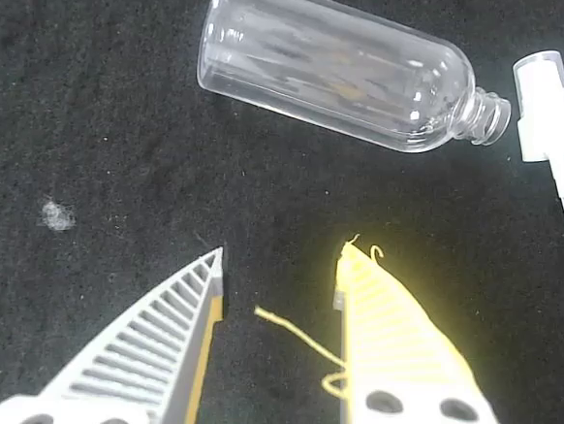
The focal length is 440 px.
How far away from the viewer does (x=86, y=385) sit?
0.246 ft

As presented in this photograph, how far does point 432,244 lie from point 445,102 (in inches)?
2.32

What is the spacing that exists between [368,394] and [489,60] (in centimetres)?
17.0

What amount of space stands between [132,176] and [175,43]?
0.056m

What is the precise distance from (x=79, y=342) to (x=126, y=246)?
0.125 feet

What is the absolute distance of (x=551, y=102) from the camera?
177mm

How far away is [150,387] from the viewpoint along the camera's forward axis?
0.076 meters

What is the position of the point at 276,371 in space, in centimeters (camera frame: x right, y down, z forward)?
(-0.2, 6.1, 17.2)

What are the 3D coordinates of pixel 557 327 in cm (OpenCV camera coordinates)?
(11.5, 4.8, 18.8)

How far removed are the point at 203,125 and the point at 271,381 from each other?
0.104 metres

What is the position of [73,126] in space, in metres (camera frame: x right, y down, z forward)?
(-0.080, -0.033, 0.168)

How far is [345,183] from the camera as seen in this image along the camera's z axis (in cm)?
18.2

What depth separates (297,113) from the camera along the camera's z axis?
17.5 centimetres

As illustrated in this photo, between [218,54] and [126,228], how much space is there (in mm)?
73

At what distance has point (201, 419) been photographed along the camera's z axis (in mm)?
168

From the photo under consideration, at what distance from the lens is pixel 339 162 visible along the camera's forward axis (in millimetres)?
182

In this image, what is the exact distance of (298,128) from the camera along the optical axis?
181mm

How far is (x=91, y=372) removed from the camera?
0.079m
